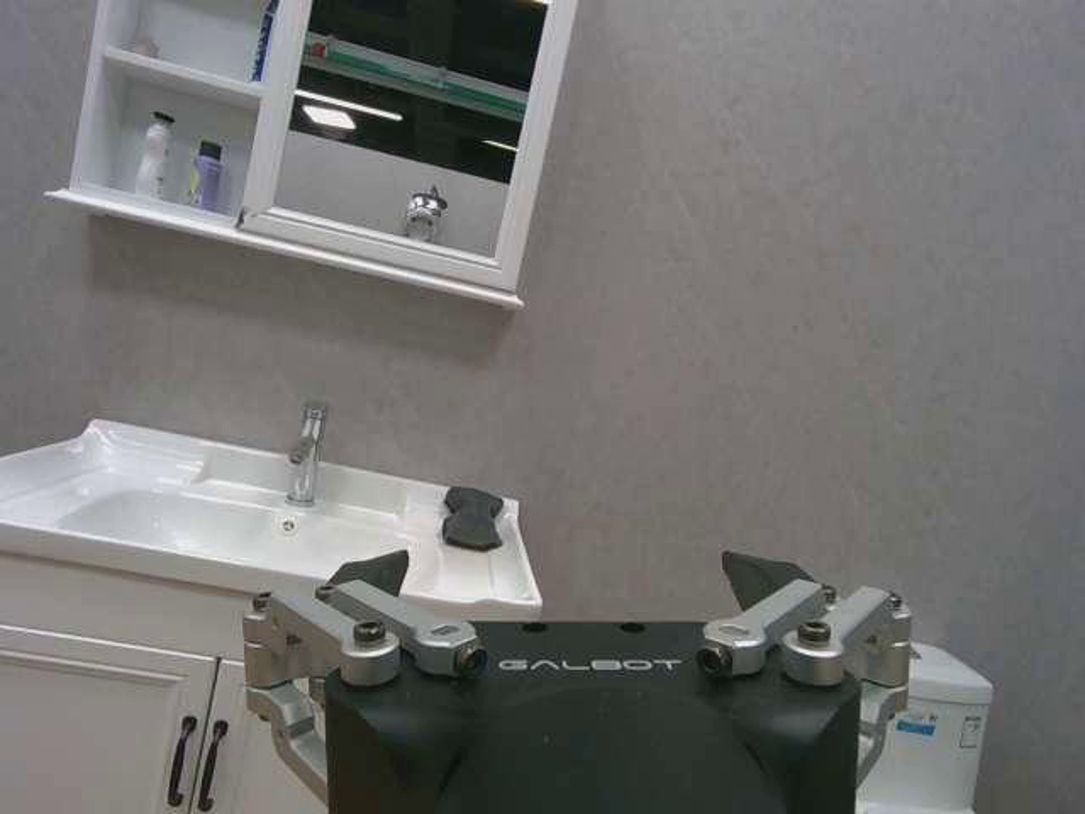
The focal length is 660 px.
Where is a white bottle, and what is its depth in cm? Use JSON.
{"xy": [156, 148], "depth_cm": 109.3}
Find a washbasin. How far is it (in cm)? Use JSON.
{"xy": [122, 496], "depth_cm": 103.3}
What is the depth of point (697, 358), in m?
1.296
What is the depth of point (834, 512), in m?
1.363
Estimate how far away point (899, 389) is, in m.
1.346
